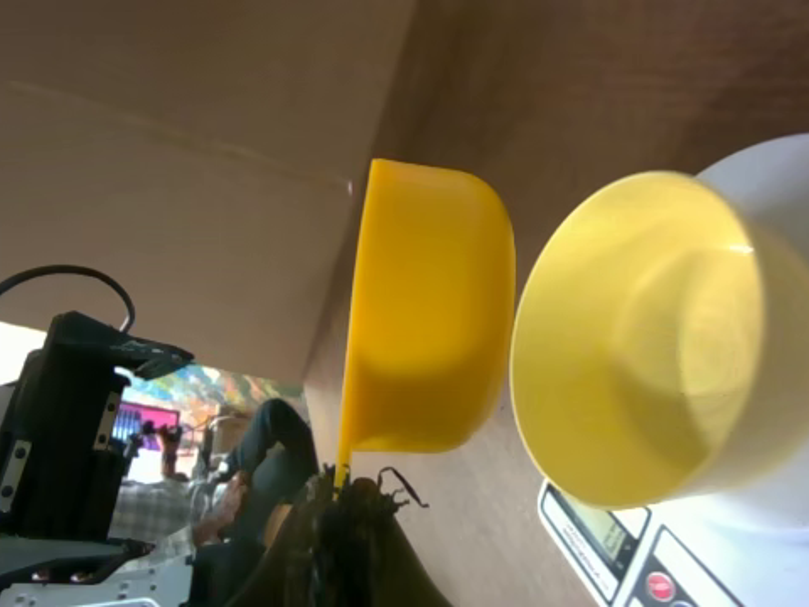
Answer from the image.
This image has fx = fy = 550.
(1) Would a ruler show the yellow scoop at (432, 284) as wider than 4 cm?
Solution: No
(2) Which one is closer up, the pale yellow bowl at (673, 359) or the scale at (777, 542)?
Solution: The closer one is the scale.
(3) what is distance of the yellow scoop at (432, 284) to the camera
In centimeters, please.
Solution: Approximately 9.6 cm.
